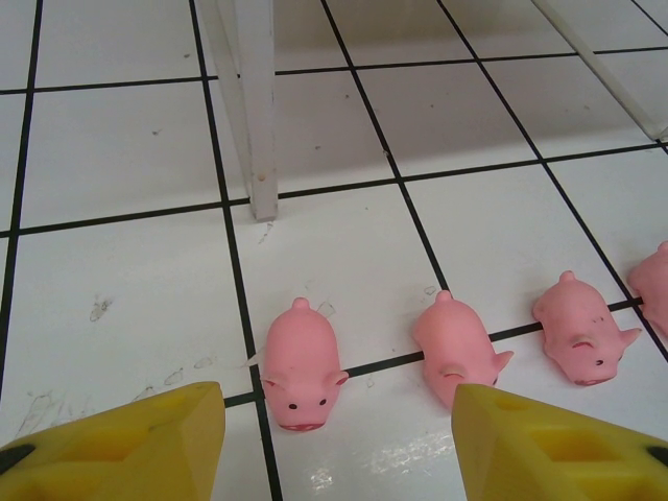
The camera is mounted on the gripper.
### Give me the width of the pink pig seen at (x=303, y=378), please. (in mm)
around 32 mm

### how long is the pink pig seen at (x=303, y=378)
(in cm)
around 4.5 cm

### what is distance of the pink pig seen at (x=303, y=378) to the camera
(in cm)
around 15.4 cm

